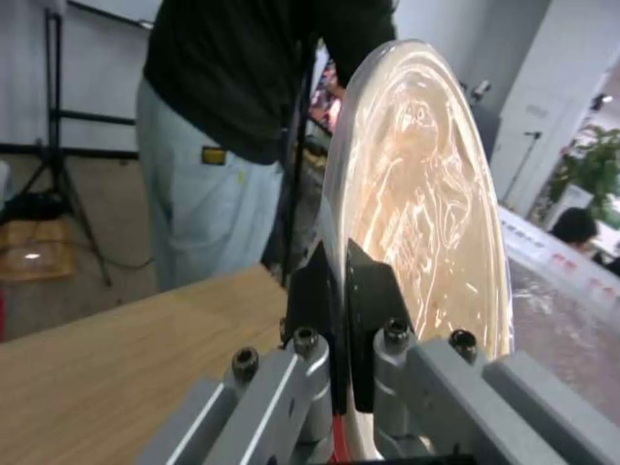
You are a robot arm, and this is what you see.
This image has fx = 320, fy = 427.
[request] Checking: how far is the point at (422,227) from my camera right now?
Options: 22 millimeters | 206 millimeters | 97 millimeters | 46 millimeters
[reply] 206 millimeters
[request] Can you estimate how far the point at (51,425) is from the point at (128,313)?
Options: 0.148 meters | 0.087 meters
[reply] 0.148 meters
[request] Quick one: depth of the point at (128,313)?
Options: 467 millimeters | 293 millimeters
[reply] 467 millimeters
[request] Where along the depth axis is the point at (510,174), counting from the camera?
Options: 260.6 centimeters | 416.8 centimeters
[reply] 416.8 centimeters
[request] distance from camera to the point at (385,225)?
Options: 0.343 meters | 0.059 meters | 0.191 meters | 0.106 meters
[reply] 0.191 meters
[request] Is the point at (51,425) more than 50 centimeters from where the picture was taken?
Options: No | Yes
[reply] No
